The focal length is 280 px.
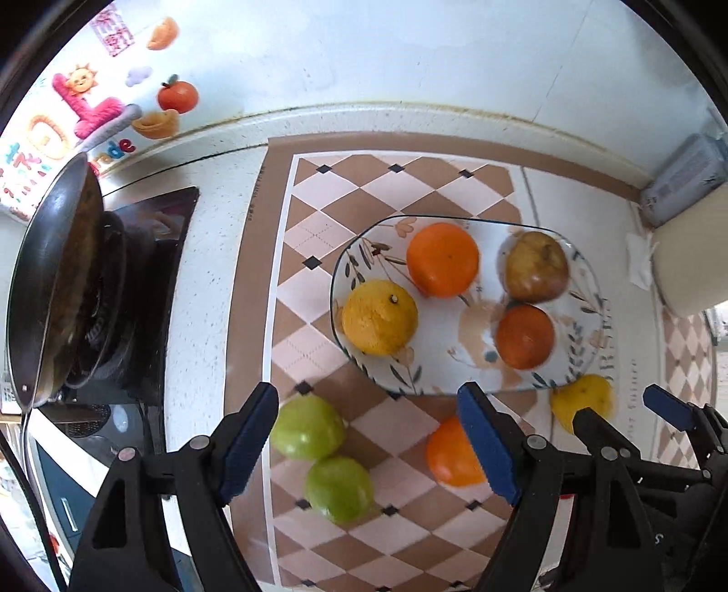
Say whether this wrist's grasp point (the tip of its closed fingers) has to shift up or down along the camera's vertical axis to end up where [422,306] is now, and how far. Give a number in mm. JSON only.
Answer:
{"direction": "up", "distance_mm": 37}

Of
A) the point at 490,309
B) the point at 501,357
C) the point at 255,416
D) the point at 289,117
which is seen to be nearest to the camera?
the point at 255,416

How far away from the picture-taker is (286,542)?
0.207 meters

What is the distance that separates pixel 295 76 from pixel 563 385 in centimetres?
41.7

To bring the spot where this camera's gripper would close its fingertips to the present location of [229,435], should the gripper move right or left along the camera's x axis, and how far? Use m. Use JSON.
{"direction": "left", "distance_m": 0.046}

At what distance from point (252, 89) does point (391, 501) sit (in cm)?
46.1

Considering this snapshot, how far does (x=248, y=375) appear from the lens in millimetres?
247

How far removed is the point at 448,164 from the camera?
28.9cm

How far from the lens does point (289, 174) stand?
0.965ft

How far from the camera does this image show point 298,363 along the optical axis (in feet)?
0.815

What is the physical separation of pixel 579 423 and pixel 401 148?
1.069ft

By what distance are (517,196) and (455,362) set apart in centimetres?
21.3

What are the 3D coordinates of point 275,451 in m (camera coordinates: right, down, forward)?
(-0.086, 0.136, 0.231)

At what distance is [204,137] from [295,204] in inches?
7.16

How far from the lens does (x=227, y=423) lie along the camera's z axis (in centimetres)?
8.6

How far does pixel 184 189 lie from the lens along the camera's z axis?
0.298m

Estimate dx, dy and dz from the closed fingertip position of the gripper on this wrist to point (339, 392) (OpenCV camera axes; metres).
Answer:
(-0.023, 0.040, 0.111)

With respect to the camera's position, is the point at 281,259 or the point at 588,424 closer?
the point at 588,424

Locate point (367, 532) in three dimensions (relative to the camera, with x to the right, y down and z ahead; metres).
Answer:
(0.001, 0.219, 0.209)

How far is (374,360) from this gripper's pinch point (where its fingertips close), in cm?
9.7

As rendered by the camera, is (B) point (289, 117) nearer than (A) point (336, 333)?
No

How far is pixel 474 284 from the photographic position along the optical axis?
0.250 meters

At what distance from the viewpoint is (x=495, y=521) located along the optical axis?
0.204 metres

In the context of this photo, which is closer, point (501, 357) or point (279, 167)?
point (501, 357)

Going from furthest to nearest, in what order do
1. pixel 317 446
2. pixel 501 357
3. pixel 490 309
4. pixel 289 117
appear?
pixel 289 117 > pixel 490 309 > pixel 501 357 > pixel 317 446

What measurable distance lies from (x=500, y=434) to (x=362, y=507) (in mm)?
159

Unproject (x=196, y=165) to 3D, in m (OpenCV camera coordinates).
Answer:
(-0.245, -0.207, 0.311)
